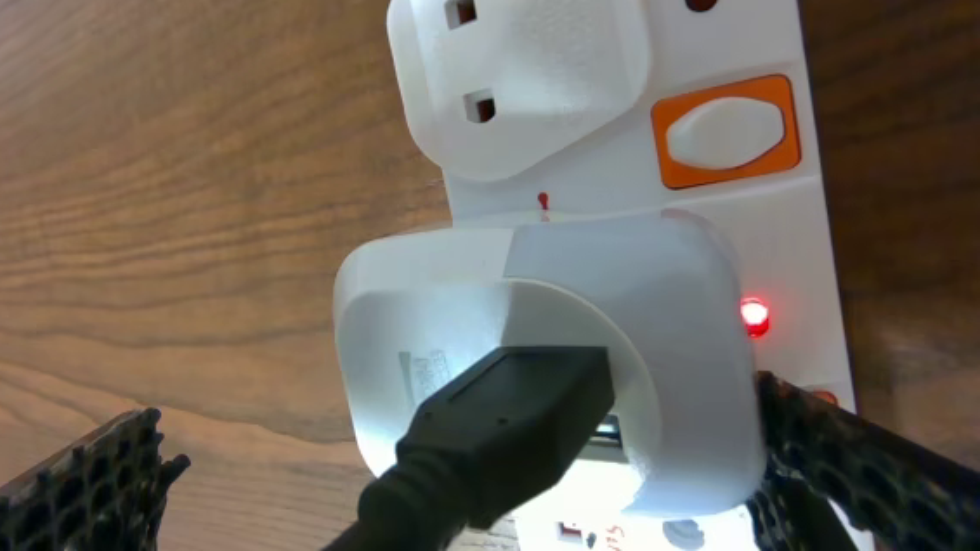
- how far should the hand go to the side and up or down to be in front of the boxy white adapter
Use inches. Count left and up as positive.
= (-1.2, +2.4)
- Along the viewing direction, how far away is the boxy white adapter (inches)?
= 3.7
